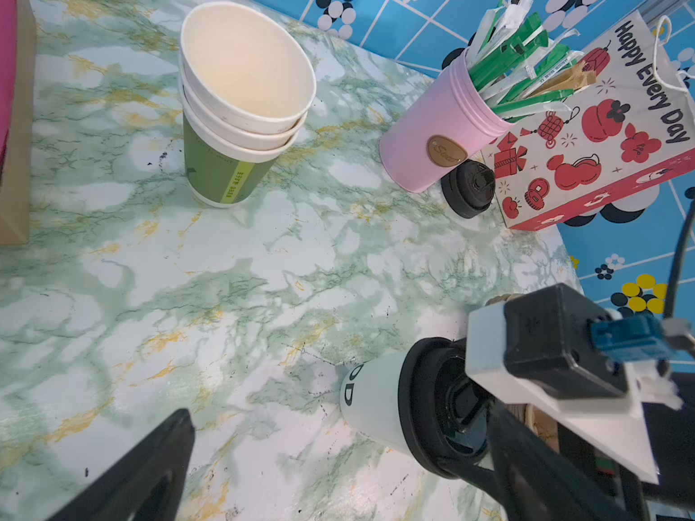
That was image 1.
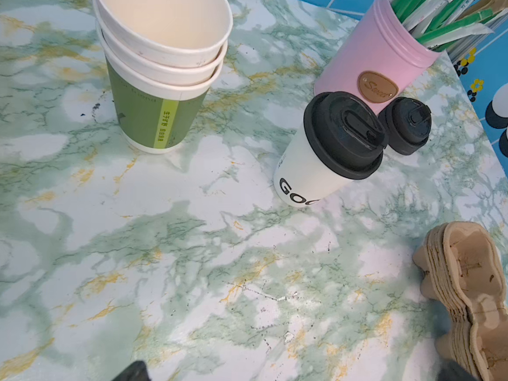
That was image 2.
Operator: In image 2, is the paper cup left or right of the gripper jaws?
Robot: Left
